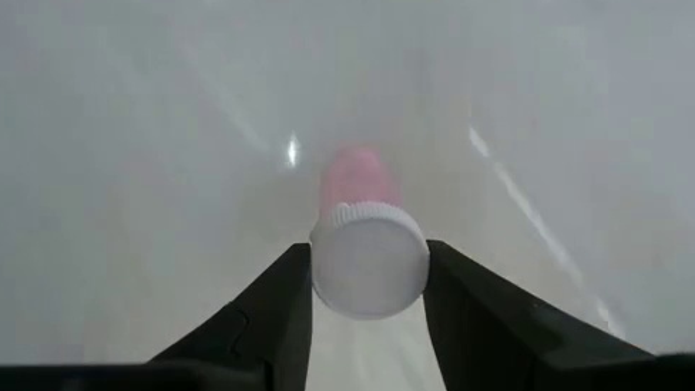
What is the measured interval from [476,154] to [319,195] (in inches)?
2.93

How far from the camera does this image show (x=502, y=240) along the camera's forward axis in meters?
0.215

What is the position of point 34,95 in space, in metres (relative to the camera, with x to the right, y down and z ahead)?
(-0.159, -0.051, 0.230)

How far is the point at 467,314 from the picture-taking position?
7.9 cm

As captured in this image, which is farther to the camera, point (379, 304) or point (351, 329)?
point (351, 329)

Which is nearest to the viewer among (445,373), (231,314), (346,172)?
(231,314)

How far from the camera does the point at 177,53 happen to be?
22.2 centimetres

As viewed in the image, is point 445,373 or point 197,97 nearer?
point 445,373

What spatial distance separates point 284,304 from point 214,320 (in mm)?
11

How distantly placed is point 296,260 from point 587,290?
17.2 centimetres

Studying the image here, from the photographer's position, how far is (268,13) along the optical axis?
21.8 cm

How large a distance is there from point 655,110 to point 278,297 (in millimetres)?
204

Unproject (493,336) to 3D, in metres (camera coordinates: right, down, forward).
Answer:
(0.022, 0.021, 0.071)

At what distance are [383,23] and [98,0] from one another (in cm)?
14.1

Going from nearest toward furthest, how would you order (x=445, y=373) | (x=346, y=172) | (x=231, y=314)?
(x=231, y=314) < (x=445, y=373) < (x=346, y=172)

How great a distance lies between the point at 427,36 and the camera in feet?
0.695

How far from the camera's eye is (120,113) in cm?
22.6

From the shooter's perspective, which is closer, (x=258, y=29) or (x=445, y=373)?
(x=445, y=373)

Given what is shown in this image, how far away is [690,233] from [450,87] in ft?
0.409

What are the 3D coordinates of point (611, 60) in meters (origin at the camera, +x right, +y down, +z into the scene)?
(0.117, -0.060, 0.207)

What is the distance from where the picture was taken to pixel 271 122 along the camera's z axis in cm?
22.0

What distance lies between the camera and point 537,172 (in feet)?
0.696

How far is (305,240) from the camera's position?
0.222 metres
